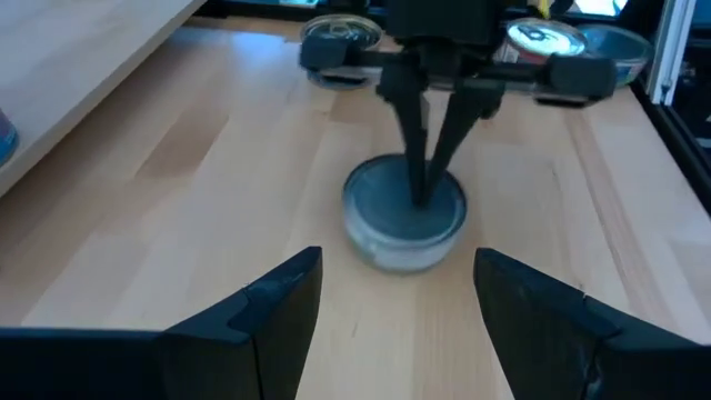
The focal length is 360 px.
pixel 416,120 depth from viewpoint (inches): 9
d(pixel 324,343, pixel 309,180) (inches): 5
pixel 454,41 depth (from camera) (inches): 8
camera range to pixel 36,212 (inches): 10
